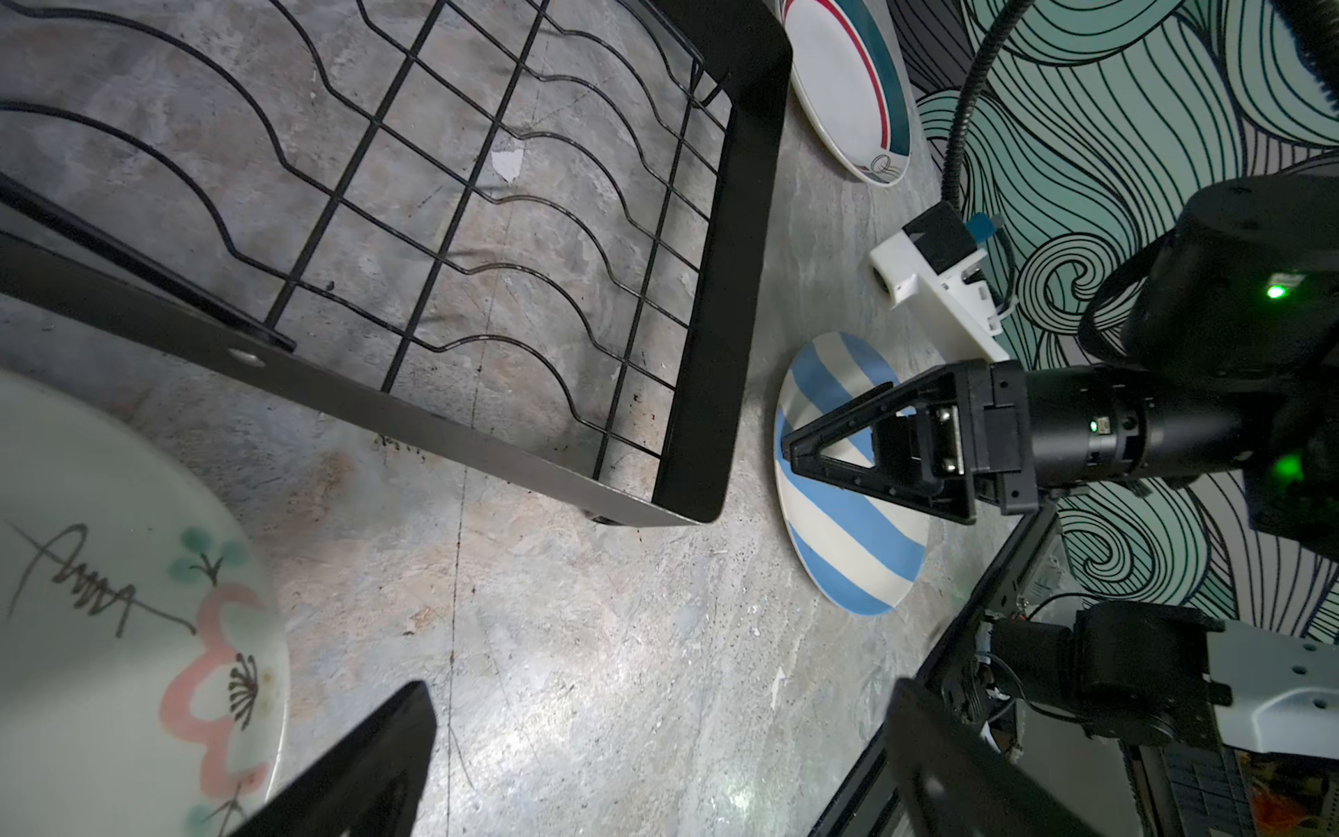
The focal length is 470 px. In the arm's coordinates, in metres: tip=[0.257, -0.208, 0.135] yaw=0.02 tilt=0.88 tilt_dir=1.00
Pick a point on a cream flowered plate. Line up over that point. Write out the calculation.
Cream flowered plate: pixel (109, 580)
Spot straight below the gripper: (484, 622)
Error right in the image ≈ -0.109 m
Error up in the image ≈ 0.020 m
Image right, in the arm's axes = (cos(yaw), sin(yaw)) = (cos(0.02), sin(0.02)) = (1.000, 0.020)
Image up, in the arm's axes = (-sin(yaw), cos(yaw)) = (-0.020, 1.000)
Move = error right · image right + error up · image up = -0.109 · (1.000, 0.020) + 0.020 · (-0.020, 1.000) = (-0.109, 0.018) m
Goal = tip + move = (0.257, -0.208) + (-0.109, 0.018) = (0.148, -0.190) m
Length of the move = √((-0.109)² + 0.018²) = 0.110 m
Lined up before moving (within 0.02 m)? 0.110 ≥ 0.02, so no
